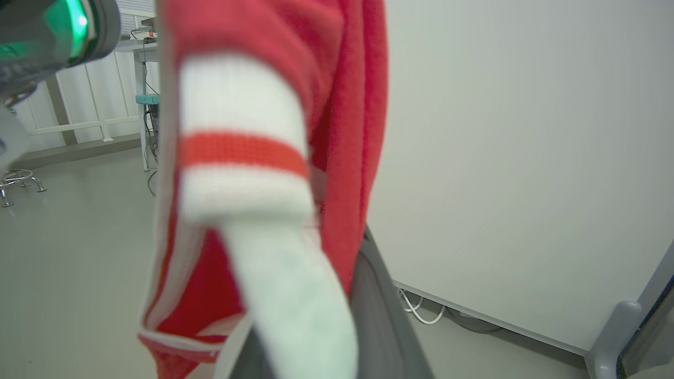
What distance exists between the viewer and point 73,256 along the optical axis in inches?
37.47

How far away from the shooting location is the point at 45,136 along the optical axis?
5.406 feet

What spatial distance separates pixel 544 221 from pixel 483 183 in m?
0.140

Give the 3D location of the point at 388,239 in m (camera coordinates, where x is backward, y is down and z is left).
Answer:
(-0.726, 0.145, -0.153)

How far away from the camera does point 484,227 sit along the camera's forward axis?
58.2 centimetres

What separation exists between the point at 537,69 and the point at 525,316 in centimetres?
54.8

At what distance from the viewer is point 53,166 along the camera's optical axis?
1.838 metres

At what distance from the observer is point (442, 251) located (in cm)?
65.3

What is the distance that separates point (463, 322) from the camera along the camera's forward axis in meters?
0.712

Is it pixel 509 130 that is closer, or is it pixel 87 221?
pixel 509 130

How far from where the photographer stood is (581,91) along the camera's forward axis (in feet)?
1.386

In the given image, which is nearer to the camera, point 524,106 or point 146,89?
point 524,106

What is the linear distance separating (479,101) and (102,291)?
1181 mm

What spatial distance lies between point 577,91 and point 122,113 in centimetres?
255.5

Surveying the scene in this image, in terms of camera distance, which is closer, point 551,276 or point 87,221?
point 551,276

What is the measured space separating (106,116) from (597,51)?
2596 mm

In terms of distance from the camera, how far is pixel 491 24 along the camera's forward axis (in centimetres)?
45.7

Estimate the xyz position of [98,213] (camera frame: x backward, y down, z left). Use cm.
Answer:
(-125.1, 12.7, 117.5)

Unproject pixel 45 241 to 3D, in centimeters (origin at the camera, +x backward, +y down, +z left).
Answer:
(-103.0, 22.6, 121.8)

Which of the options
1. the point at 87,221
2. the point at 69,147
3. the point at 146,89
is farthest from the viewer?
the point at 69,147

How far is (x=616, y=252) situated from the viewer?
46.7 centimetres

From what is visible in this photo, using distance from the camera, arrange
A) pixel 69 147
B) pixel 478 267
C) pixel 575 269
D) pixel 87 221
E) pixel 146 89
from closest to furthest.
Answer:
pixel 575 269, pixel 478 267, pixel 87 221, pixel 146 89, pixel 69 147

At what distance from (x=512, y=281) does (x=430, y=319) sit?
0.828ft
